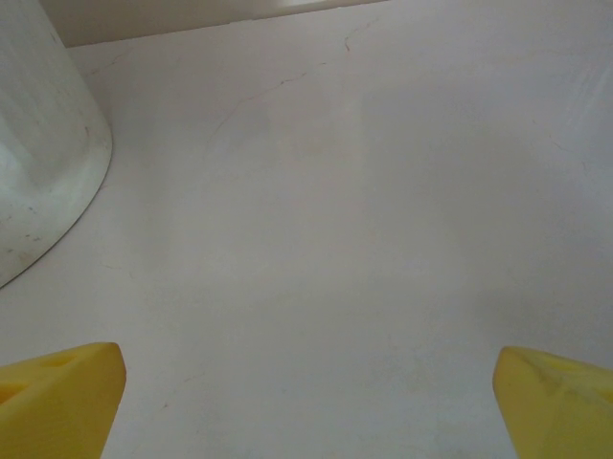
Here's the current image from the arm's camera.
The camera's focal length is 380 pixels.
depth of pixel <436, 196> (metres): 0.197
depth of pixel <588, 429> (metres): 0.065
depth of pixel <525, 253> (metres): 0.168
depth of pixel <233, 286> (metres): 0.180
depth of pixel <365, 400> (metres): 0.141
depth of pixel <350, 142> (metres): 0.235
